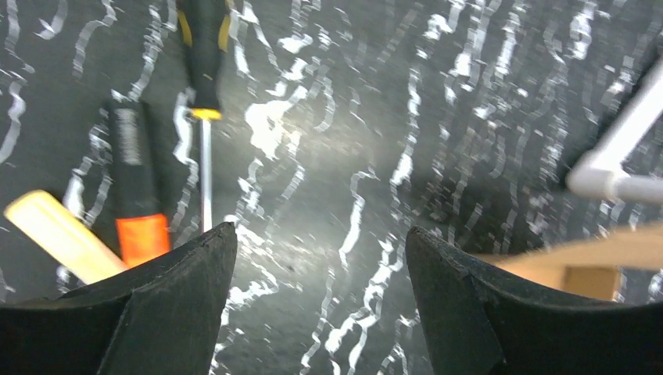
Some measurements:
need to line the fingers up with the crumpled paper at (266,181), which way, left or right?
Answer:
can't see any crumpled paper
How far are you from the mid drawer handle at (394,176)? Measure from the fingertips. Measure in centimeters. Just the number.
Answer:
not in the image
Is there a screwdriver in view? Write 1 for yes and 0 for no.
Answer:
1
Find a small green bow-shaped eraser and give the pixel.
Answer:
not in view
